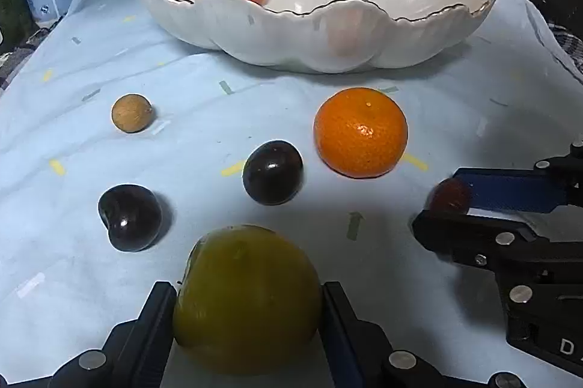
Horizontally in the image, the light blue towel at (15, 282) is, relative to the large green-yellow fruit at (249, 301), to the left.
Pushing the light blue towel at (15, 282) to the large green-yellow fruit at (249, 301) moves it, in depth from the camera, closer
